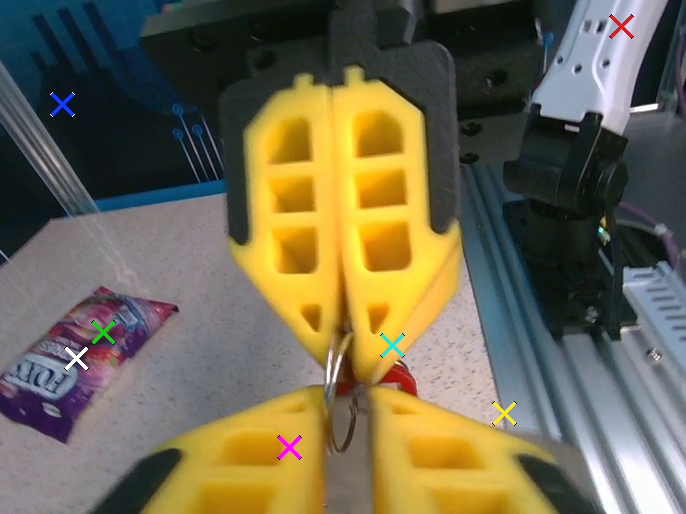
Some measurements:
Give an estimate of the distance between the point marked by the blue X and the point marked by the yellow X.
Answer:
The point marked by the yellow X lies at a distance from the point marked by the blue X of about 79.8 cm.
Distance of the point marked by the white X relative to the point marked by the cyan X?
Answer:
Measured point to point, the point marked by the cyan X and the point marked by the white X are 43.7 cm apart.
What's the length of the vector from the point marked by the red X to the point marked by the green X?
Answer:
The point marked by the green X lies at a distance from the point marked by the red X of about 53.0 cm.
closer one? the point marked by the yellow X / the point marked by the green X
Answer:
Of the two, the point marked by the yellow X and the point marked by the green X, the one nearest the camera is the point marked by the yellow X.
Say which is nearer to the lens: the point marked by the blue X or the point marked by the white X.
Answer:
Looking at the point marked by the blue X and the point marked by the white X, what sits nearer the lens is the point marked by the white X.
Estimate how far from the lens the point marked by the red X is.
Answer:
The camera is separated from the point marked by the red X by 29.3 cm.
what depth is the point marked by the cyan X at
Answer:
Along the camera's viewing axis, the point marked by the cyan X is 8.7 cm out.
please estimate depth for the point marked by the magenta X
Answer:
The point marked by the magenta X sits 6.7 cm from the camera.
